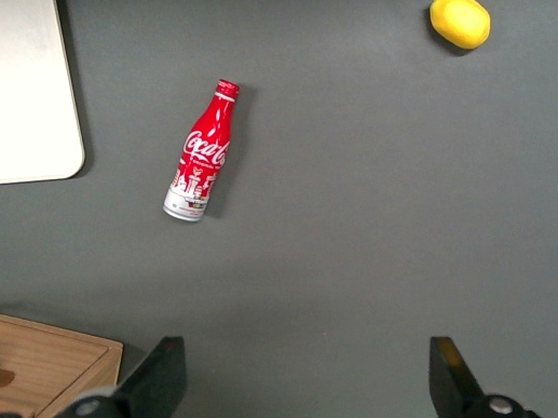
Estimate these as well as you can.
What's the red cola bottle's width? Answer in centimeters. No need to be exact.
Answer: 5 cm
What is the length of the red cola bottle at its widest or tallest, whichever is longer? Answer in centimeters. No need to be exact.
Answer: 19 cm
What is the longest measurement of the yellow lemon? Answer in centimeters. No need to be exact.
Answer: 9 cm
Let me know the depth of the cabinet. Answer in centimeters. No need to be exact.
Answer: 54 cm
